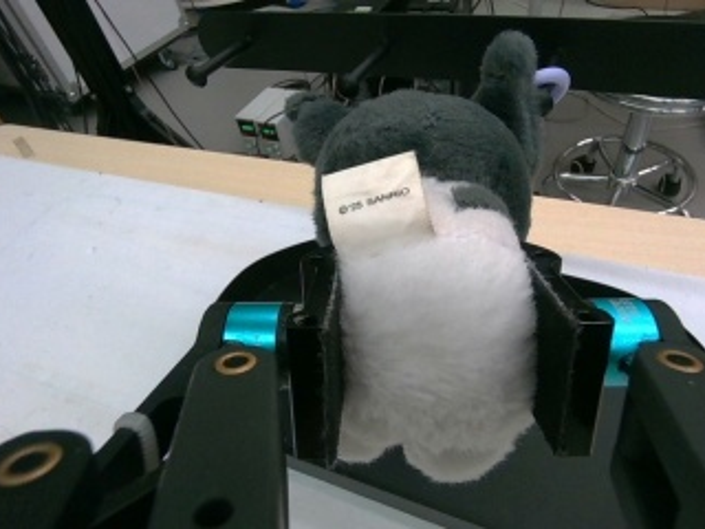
| white tag pixel | (373, 203) |
| grey-and-white plush toy pixel | (439, 320) |
